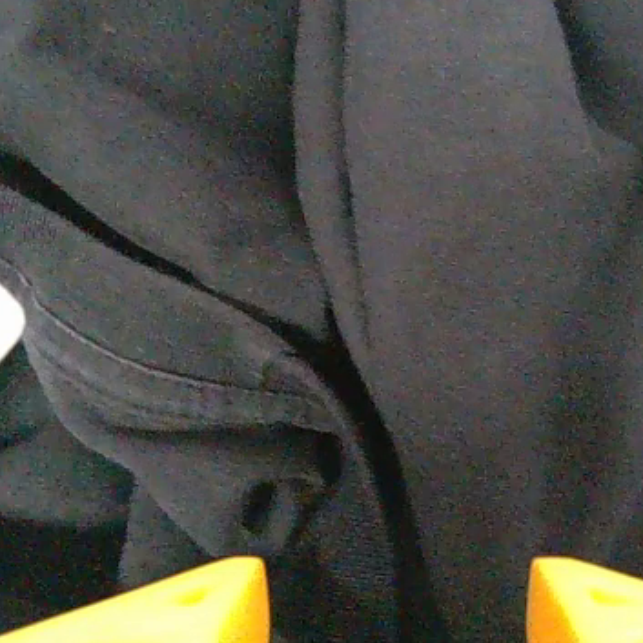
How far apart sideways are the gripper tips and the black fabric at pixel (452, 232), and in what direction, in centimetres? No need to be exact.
right: 1 cm

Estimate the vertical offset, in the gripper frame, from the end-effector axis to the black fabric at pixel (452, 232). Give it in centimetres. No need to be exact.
up: 4 cm

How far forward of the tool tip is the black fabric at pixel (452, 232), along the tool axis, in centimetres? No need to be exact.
4 cm

